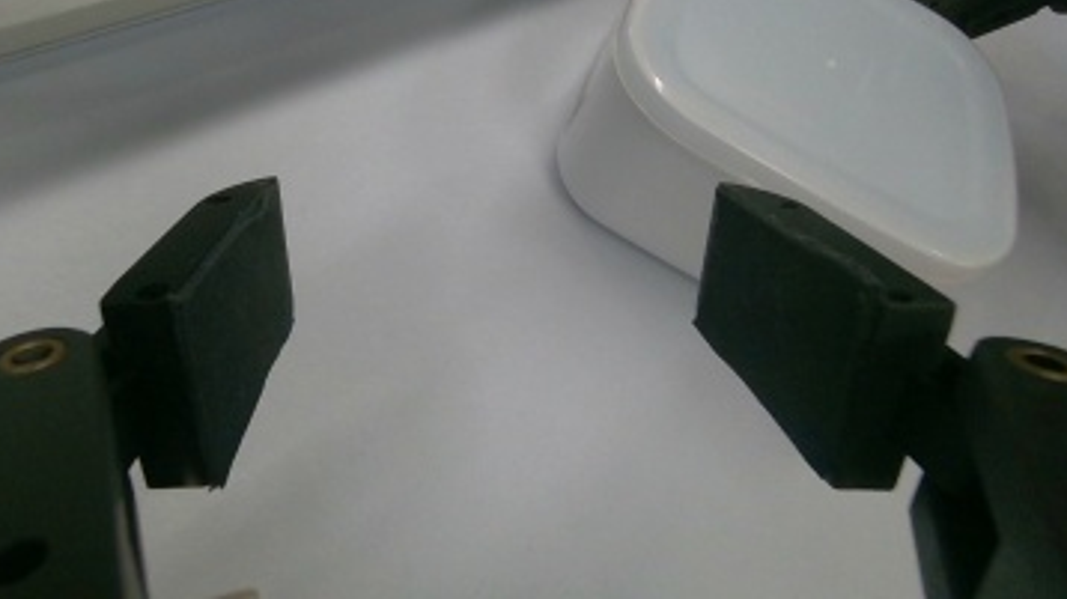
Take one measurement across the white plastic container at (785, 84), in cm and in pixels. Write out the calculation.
True size ≈ 12.2 cm
Opposite edges: (612, 35), (1009, 247)
Size in pixels = √((1009 − 612)² + (247 − 35)²) = 450 px
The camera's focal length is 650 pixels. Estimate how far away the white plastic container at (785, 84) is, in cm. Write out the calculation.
Distance from the camera = focal length × true size ÷ size in pixels = 650 × 12.2 ÷ 450 = 17.6 cm
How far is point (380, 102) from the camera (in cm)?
22.2
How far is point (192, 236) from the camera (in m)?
0.086
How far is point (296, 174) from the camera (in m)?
0.199
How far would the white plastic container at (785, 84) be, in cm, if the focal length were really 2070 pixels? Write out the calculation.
Distance from the camera = focal length × true size ÷ size in pixels = 2070 × 12.2 ÷ 450 = 56.1 cm
